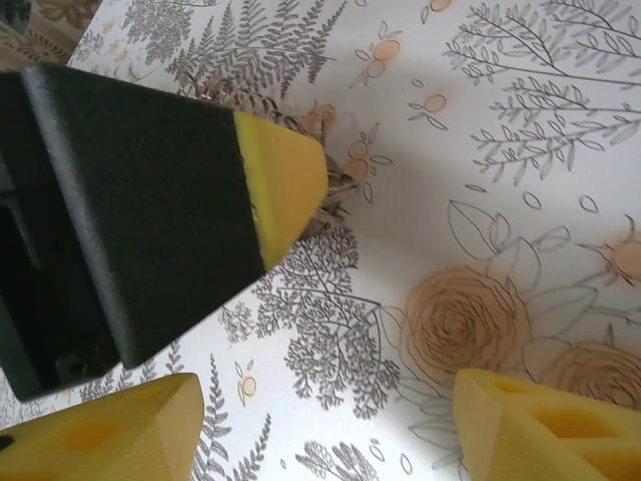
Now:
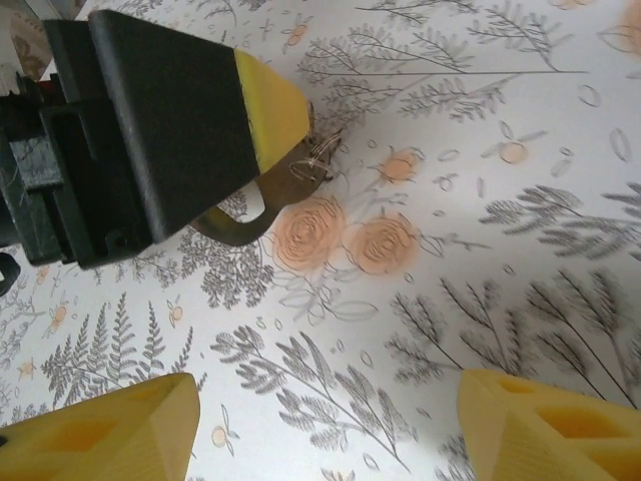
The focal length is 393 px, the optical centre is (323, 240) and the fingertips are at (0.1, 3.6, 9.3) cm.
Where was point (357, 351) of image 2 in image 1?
out of view
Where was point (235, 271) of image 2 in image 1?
[338, 352]
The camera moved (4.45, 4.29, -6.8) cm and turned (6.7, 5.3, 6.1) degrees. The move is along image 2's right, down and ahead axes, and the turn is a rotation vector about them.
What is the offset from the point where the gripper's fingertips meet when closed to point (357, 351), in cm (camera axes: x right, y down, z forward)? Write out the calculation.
In image 1: out of view, so can't triangulate
Depth by eye: about 16.1 cm
Right of the camera = (x - centre x) * depth / focal length = (357 - 323) * 16.1 / 393 = 1.4 cm
Down from the camera = (y - centre y) * depth / focal length = (351 - 240) * 16.1 / 393 = 4.5 cm
From the fingertips = (right, down, depth) - fingertips = (1.4, 4.5, 16.1) - (0.1, 3.6, 9.3) = (1.3, 0.9, 6.8) cm
If I closed now, would that point be between the fingertips? no
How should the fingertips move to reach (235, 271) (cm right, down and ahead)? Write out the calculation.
In image 1: (338, 352)
Lens distortion: small
Corrected for the turn = (338, 352) rotated by (-6.7, -5.3, -6.1) degrees = (316, 403)
Parallax in y = 403 - 271 = 132 px
Pixels from centre = 403 - 240 = 163 px
Depth = (focal length * move down - pixels from centre * move ahead) / parallax = (393 * 4.29 - 163 * (-6.8)) / 132 = (1685.97 - (-1108.4)) / 132 = 2794.37 / 132 = 21.2 cm
Right of the camera = (x - centre x) * depth / focal length = (235 - 323) * 21.2 / 393 = -4.7 cm
Down from the camera = (y - centre y) * depth / focal length = (271 - 240) * 21.2 / 393 = 1.7 cm
From the fingertips = (right, down, depth) - fingertips = (-4.7, 1.7, 21.2) - (0.1, 3.6, 9.3) = (-4.8, -1.9, 11.9) cm
If I closed now, would that point be between the fingertips? no
